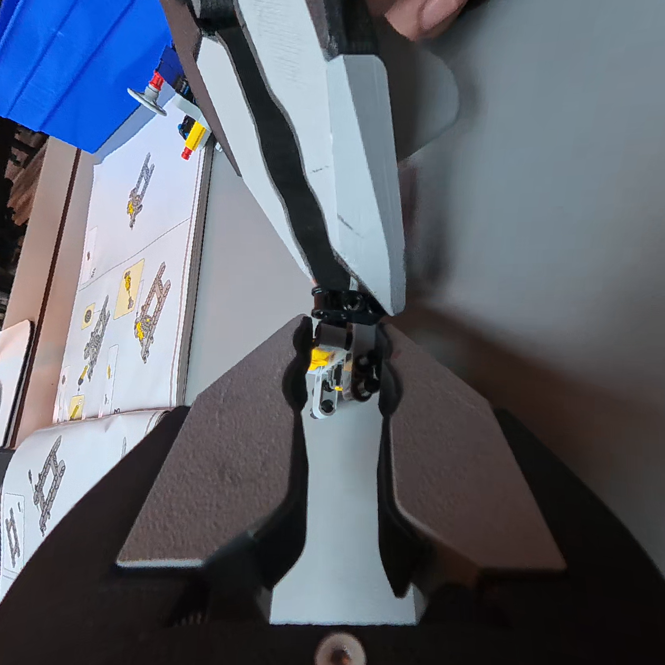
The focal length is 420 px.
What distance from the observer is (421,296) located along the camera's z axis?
0.16 meters

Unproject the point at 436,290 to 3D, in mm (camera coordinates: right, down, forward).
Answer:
(38, -14, 152)

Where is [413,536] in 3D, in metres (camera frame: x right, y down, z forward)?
(0.013, 0.033, 0.066)

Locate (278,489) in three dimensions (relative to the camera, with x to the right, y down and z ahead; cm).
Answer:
(-0.9, 2.8, 7.4)

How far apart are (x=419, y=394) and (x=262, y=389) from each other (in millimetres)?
37

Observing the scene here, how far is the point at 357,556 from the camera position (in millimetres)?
142

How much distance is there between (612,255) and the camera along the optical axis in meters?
0.12

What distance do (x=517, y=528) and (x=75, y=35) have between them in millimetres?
455

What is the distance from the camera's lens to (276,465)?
7.9 centimetres

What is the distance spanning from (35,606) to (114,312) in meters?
0.30

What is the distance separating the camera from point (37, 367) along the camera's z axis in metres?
0.44

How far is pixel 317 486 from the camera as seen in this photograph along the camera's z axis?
0.16 meters

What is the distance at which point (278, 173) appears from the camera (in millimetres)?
140

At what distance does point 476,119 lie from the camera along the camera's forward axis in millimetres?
162

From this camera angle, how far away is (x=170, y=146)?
343mm

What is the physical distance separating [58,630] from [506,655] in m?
0.06
